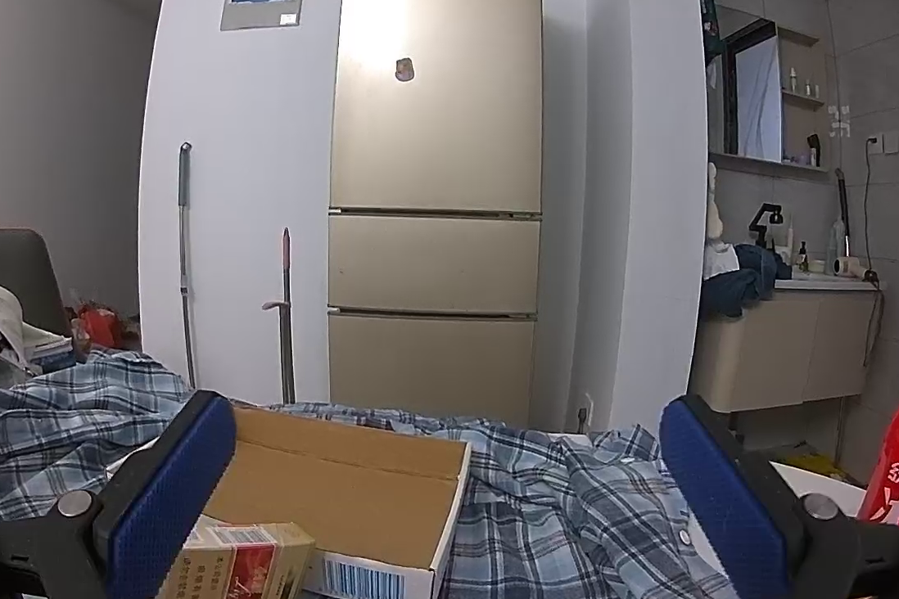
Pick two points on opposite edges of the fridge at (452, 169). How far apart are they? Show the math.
Physical size ≈ 51.5 cm
Edge pixels: (332, 165), (540, 173)
Apparent size = sqrt((540 - 332)^2 + (173 - 165)^2) = 208 px
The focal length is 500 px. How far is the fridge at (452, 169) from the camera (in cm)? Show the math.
Depth = focal length * physical size / apparent size = 500 * 51.5 / 208 = 123.8 cm
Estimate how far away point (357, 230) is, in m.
1.228
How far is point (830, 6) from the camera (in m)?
1.596
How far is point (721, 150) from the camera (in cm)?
171.1
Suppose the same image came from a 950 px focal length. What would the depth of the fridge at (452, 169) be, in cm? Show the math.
Depth = focal length * physical size / apparent size = 950 * 51.5 / 208 = 235.2 cm
